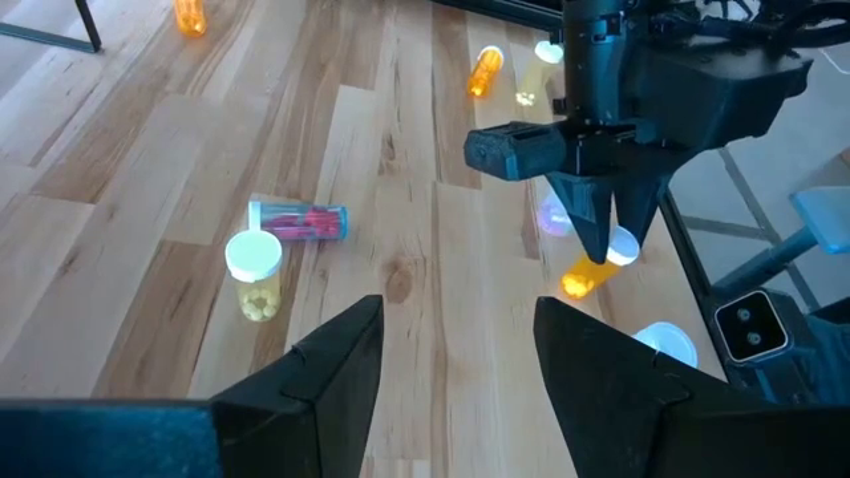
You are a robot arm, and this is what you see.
The physical width of the yellow medicine bottle at x=255, y=250 comes out to two centimetres.
